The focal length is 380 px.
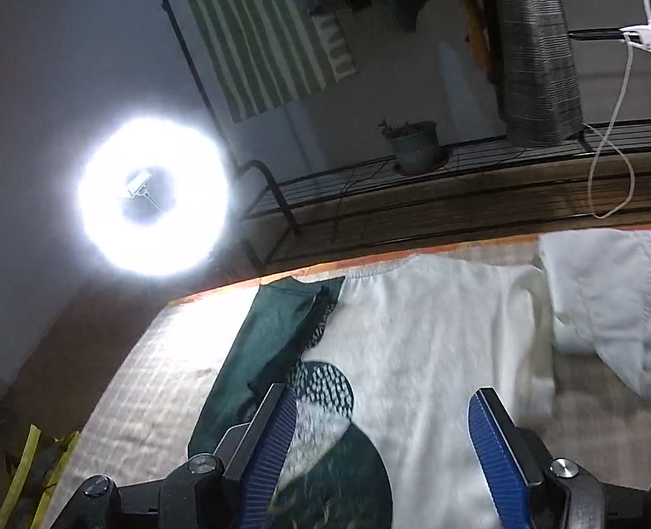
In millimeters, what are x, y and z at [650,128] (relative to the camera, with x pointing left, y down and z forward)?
(-1052, -489, 865)

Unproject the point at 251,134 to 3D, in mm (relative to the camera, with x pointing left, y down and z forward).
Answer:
(338, -572, 1604)

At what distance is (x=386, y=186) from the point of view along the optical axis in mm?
1051

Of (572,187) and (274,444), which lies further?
(572,187)

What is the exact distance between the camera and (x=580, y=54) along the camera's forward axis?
0.976 metres

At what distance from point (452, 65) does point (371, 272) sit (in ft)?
3.375

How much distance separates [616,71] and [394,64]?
32.85 inches

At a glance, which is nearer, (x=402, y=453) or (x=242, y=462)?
(x=242, y=462)

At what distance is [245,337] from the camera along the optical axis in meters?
0.555

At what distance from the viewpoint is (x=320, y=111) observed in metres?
1.454

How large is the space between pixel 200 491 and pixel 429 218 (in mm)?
1232

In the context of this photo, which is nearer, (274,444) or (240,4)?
(274,444)

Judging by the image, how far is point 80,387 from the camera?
1306 millimetres

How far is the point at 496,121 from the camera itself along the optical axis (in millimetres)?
1252

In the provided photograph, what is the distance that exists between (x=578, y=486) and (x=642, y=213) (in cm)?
120.0

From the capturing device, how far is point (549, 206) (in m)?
1.045

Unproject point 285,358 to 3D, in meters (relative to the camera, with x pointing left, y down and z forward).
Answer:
(0.052, 0.117, 0.467)

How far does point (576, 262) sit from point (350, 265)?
13.42 inches

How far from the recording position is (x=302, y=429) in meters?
0.373

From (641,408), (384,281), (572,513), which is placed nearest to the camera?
(572,513)

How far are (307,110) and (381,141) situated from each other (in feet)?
1.081

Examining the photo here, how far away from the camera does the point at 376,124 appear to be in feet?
4.638

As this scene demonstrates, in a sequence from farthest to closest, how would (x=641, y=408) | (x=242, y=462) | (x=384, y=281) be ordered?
(x=384, y=281) > (x=641, y=408) > (x=242, y=462)
